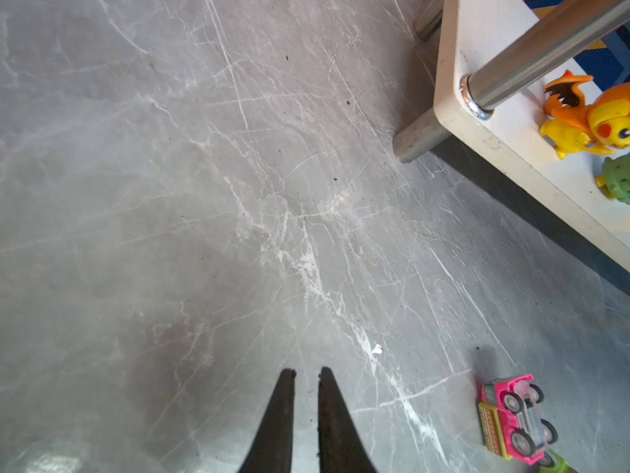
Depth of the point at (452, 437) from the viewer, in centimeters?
roughly 18.7 cm
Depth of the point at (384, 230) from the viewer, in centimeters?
roughly 20.1 cm
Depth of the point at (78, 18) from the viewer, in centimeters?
roughly 13.5 cm
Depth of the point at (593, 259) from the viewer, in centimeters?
roughly 35.7 cm
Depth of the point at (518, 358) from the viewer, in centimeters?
roughly 24.0 cm
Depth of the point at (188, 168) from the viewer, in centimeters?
roughly 14.5 cm
